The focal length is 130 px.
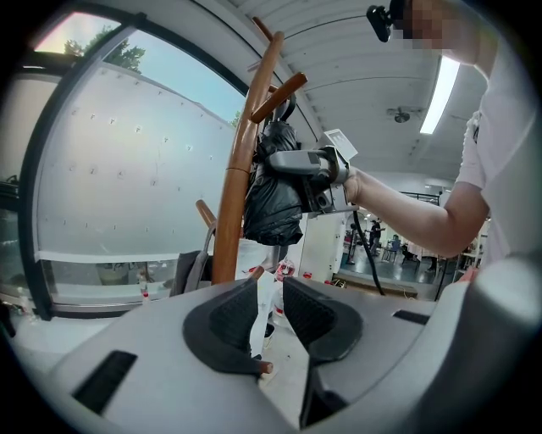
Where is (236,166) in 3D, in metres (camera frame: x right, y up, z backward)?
(-0.042, 0.062, -0.146)

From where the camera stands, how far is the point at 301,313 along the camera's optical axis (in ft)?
0.26

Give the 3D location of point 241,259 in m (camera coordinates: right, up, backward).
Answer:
(-0.147, -0.212, -0.613)

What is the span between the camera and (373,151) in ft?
6.77

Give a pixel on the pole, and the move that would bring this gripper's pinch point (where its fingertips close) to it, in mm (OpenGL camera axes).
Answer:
[227, 229], offset (-60, 39, -37)

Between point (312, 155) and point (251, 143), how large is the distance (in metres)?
0.09

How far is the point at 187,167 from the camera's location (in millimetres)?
813

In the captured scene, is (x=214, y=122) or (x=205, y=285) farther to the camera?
(x=214, y=122)

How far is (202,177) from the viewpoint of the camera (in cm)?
92.1

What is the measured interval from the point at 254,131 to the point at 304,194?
0.444ft

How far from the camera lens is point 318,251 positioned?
1.72 m

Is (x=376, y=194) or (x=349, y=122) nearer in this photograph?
(x=376, y=194)

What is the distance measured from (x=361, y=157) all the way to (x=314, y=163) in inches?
127.83

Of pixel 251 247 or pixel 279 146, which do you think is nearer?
pixel 279 146

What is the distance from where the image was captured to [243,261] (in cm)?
62.0

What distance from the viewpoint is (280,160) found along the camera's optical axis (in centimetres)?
16.3

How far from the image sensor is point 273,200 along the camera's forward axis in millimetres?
168

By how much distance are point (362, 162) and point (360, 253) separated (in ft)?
8.84
